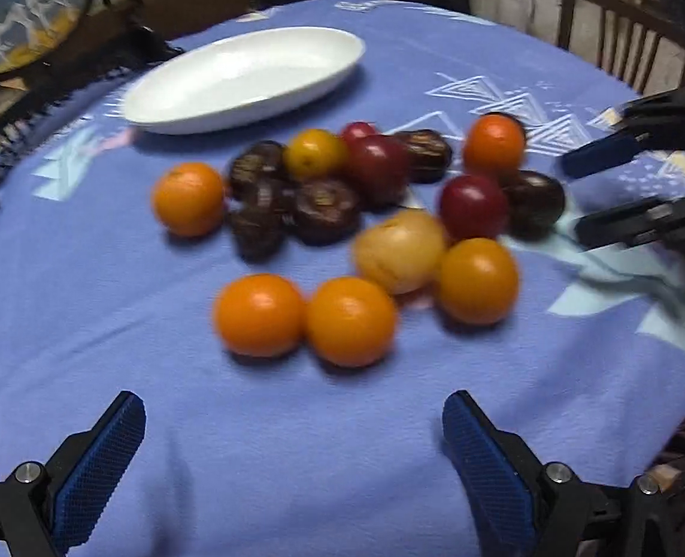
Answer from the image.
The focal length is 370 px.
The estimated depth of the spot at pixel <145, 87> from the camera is 13.1 inches.
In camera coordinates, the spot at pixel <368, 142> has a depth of 7.4 inches.
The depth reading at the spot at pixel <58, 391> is 5.7 inches.
